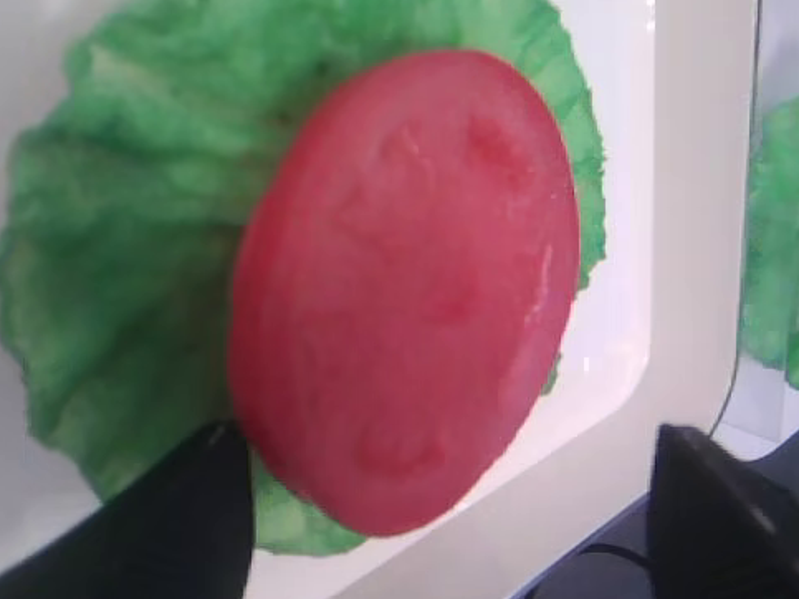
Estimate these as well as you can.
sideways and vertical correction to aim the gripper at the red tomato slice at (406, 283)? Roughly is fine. Left: 1 centimetre and up: 2 centimetres
